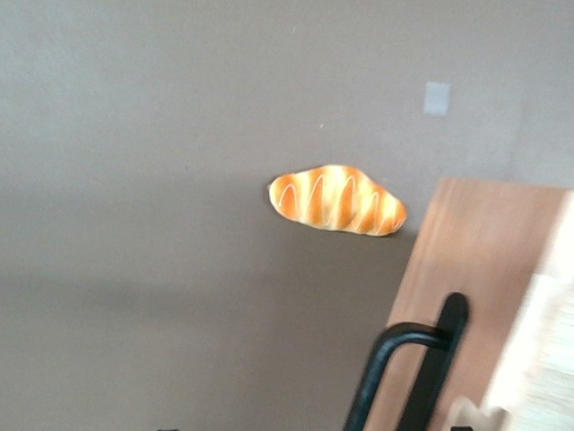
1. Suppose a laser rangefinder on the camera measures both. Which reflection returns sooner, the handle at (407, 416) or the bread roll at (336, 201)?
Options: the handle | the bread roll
the handle
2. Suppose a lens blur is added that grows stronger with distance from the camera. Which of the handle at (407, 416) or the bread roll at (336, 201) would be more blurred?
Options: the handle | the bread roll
the bread roll
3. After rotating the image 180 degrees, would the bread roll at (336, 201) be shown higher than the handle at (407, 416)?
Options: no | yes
no
